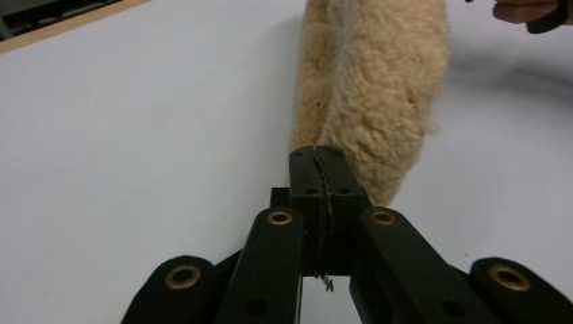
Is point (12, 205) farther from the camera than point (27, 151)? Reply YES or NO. NO
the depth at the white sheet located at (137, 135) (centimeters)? 22.7 centimetres
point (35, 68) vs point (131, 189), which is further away point (35, 68)
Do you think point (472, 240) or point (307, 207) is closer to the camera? point (307, 207)
